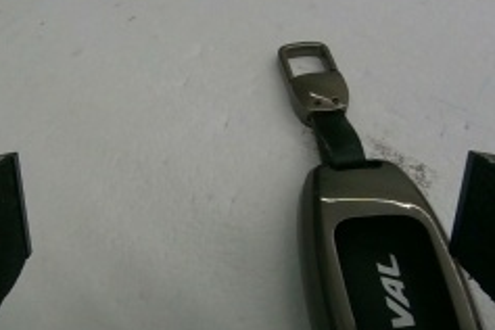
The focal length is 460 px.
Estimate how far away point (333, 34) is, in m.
0.200
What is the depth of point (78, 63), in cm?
20.1
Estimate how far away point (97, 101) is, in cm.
18.6
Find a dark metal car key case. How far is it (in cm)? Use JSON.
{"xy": [393, 320], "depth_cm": 11.6}
